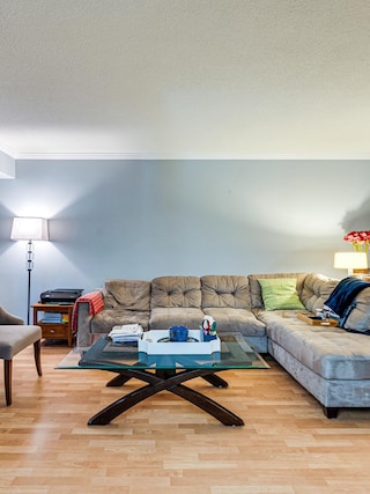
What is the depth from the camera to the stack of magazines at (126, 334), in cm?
301.8
